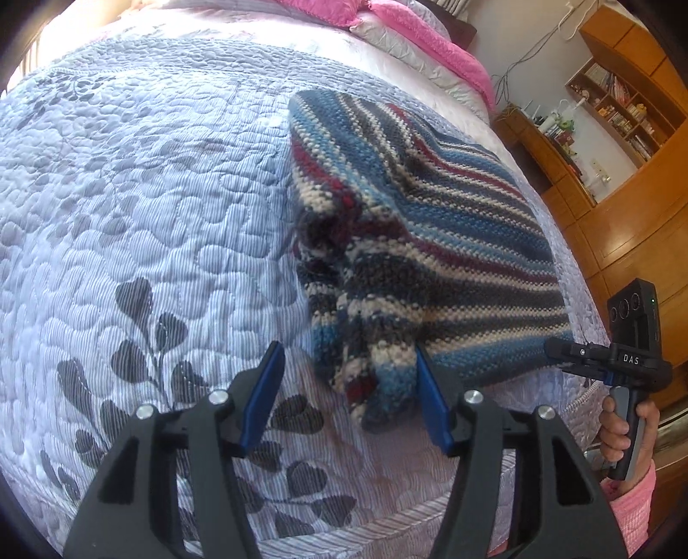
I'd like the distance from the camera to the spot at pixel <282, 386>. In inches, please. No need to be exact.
5 in.
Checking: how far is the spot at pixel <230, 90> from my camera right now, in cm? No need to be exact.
24 cm.
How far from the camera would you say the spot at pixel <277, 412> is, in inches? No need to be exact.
5 in.
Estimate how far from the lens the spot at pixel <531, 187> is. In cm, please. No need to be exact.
65 cm.
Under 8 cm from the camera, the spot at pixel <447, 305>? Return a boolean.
False
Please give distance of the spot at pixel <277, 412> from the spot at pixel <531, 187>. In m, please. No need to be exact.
0.90 m.
